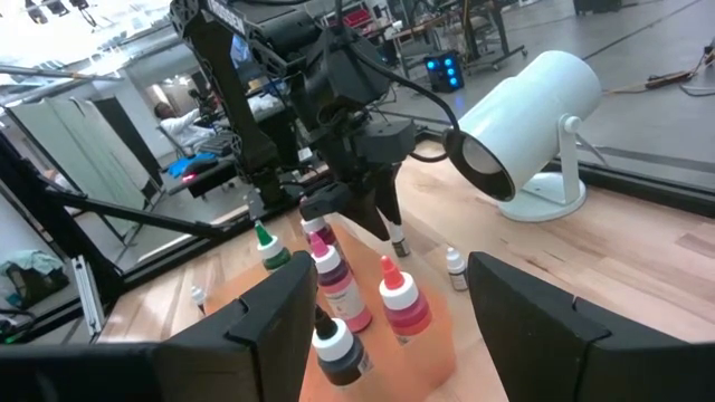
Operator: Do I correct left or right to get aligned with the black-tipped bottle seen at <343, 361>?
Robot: left
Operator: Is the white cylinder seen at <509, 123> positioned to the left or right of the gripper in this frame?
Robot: right
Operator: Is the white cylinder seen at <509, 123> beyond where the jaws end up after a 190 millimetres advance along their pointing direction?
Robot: yes
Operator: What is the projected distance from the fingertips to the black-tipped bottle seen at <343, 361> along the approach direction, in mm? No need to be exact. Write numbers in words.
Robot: one hundred two millimetres
